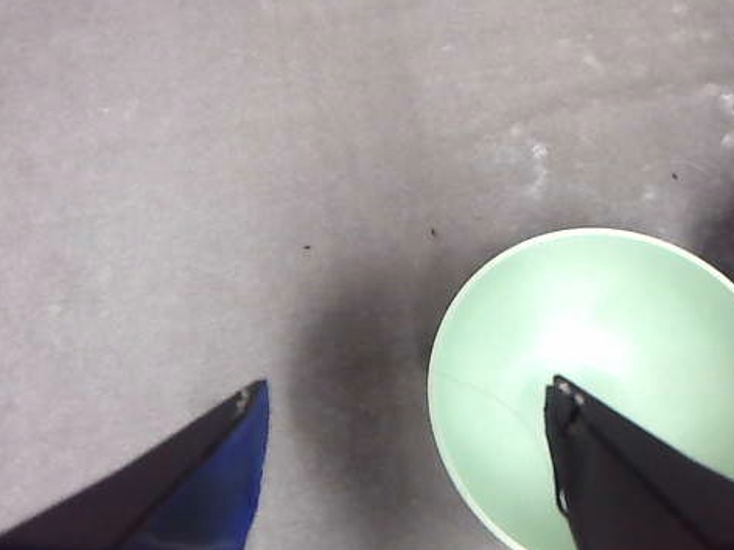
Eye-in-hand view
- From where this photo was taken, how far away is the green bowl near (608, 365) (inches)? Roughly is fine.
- about 14 in
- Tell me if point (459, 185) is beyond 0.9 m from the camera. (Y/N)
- N
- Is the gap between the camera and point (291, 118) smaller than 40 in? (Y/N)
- Y
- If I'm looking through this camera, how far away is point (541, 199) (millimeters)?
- about 413 mm
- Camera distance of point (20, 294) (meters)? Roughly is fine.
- about 0.42 m
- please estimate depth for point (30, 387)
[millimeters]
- about 398 mm
